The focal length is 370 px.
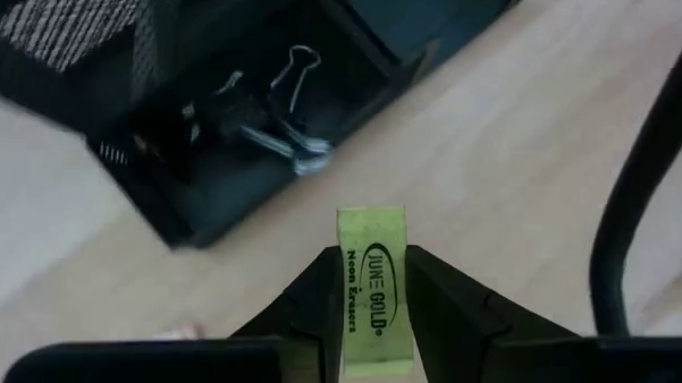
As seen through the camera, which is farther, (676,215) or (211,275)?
(676,215)

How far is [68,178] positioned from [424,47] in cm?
17.3

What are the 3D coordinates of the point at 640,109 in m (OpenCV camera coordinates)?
(0.152, -0.042, 0.186)

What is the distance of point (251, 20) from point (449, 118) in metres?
0.099

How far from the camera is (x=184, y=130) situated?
0.497 feet

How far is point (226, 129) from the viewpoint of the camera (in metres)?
0.158

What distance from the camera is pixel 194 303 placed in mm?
157

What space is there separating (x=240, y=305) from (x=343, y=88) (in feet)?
0.354

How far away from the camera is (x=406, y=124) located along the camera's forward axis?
0.176 meters

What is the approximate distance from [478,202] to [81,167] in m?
0.181

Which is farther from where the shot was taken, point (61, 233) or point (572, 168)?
point (572, 168)

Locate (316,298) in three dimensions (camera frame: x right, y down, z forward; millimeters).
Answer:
(-5, 21, 73)

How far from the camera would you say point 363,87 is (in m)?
0.172

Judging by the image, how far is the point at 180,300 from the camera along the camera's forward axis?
0.157m

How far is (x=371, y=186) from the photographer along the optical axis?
0.170 meters

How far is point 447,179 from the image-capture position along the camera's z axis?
0.569ft

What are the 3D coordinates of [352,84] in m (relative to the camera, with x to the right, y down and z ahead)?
(0.005, -0.050, 0.171)

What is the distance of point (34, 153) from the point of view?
16.0 centimetres

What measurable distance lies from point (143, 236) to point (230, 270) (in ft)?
0.135

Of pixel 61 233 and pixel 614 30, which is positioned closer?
pixel 61 233

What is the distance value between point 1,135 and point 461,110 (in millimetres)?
210
